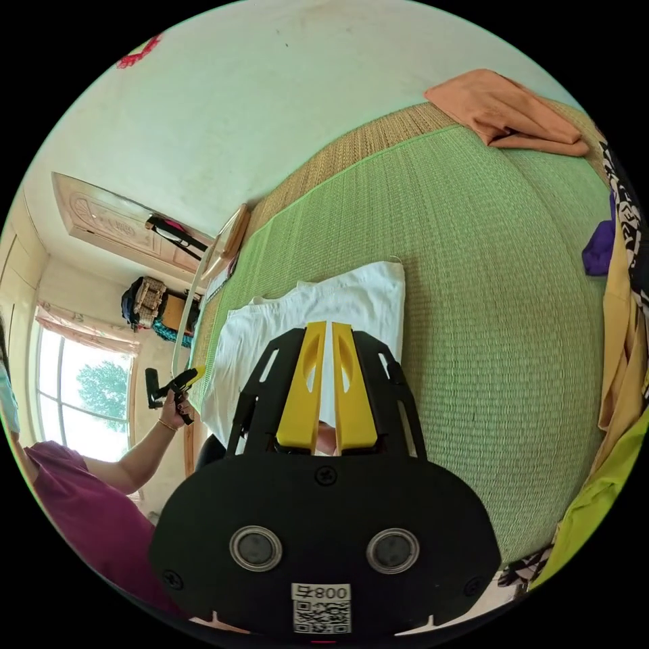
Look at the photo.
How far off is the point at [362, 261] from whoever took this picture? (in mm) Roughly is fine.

286 millimeters

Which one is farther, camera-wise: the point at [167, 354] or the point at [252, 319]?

the point at [167, 354]

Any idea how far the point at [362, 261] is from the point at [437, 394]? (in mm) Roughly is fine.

218 millimeters

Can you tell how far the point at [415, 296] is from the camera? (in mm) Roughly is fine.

215 millimeters

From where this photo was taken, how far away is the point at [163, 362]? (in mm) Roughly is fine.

2088 millimeters

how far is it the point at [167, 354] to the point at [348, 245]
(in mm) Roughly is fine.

3005 millimeters

